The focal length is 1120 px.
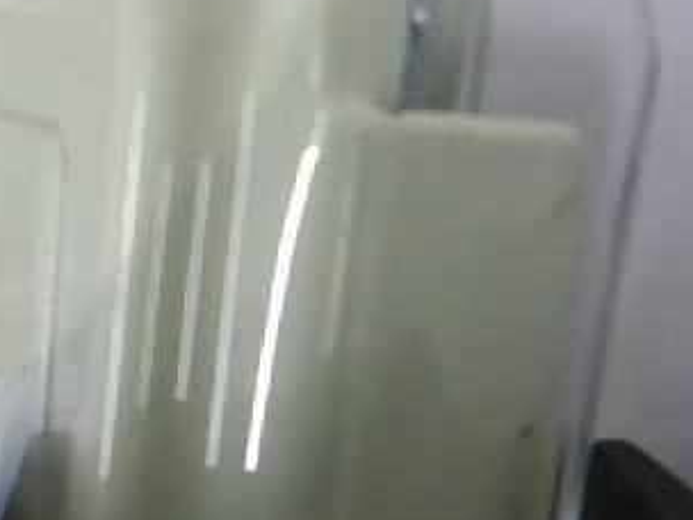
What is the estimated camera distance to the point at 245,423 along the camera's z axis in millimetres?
83

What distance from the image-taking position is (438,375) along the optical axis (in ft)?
0.282

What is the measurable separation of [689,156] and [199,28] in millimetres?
56

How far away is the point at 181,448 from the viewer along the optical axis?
0.281 ft

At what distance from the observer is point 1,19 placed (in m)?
0.107

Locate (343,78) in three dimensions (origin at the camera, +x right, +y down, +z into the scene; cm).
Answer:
(0.0, -1.3, 7.9)

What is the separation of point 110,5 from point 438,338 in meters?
0.037

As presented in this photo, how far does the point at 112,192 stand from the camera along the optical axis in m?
0.088

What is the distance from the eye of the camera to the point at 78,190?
9.4cm

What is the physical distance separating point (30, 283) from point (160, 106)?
3.0cm

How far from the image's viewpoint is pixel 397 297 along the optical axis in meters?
0.082

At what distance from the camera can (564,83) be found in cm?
12.6

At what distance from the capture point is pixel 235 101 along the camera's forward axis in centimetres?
8.2

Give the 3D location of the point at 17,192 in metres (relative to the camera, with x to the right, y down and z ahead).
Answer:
(-0.032, -0.006, 0.106)

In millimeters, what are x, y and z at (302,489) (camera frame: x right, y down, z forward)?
(-3, 17, 84)

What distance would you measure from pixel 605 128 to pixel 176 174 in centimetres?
5.7
